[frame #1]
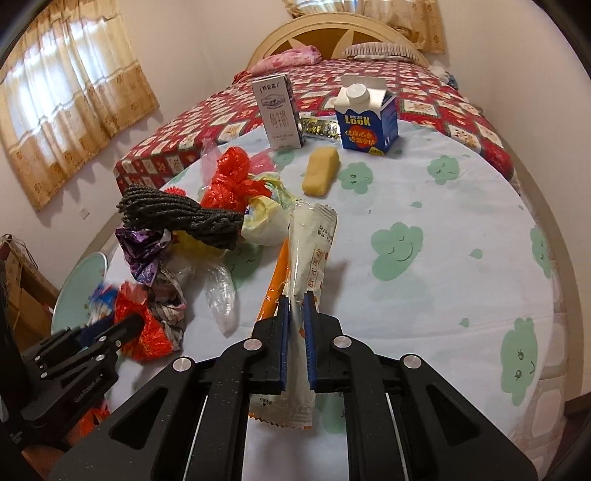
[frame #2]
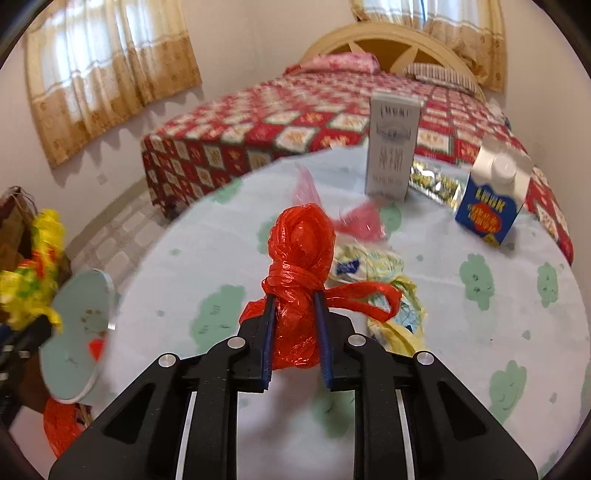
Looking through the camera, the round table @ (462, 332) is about 0.142 m away.
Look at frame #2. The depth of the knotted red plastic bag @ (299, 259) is 0.115 m.
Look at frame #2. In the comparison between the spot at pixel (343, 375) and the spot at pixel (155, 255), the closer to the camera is the spot at pixel (343, 375).
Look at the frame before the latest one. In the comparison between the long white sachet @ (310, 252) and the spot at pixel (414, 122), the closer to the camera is the long white sachet @ (310, 252).
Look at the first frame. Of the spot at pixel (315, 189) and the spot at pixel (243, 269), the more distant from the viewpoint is the spot at pixel (315, 189).
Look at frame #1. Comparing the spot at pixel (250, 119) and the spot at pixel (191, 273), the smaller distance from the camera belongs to the spot at pixel (191, 273).
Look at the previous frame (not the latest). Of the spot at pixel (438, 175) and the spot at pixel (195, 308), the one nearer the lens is the spot at pixel (195, 308).
